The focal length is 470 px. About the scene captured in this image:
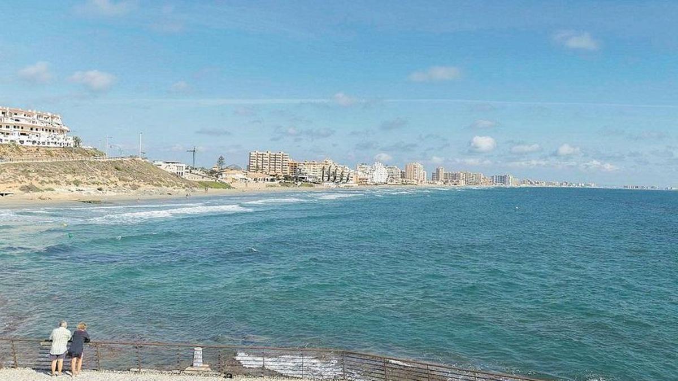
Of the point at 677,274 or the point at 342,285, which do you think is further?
the point at 677,274

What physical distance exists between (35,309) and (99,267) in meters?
10.3

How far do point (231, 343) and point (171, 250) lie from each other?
909 inches

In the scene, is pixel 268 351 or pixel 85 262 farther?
pixel 85 262

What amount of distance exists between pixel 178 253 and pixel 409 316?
74.8 ft

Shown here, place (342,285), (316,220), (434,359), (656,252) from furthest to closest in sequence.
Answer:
(316,220), (656,252), (342,285), (434,359)

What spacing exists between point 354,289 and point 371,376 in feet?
41.6

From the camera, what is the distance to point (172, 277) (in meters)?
30.0

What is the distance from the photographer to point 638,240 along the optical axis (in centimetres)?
5494

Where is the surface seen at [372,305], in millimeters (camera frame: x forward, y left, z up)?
(24297, -1726, -5919)

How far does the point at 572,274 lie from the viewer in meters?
33.6

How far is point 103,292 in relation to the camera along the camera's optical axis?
25703 millimetres

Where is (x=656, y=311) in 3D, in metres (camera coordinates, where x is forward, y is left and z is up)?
(24.47, -16.44, -6.25)

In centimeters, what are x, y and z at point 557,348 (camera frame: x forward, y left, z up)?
(1895, -877, -634)

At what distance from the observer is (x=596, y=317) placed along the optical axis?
2311 cm

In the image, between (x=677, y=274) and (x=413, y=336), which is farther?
(x=677, y=274)

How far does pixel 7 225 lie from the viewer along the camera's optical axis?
4912 centimetres

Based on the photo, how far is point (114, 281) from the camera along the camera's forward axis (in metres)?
28.2

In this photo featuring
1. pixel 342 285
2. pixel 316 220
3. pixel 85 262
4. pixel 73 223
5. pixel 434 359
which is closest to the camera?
pixel 434 359

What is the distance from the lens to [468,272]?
3341 centimetres

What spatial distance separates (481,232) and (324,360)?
4627 centimetres

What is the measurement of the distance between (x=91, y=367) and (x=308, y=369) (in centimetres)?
714

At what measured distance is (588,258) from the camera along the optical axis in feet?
134
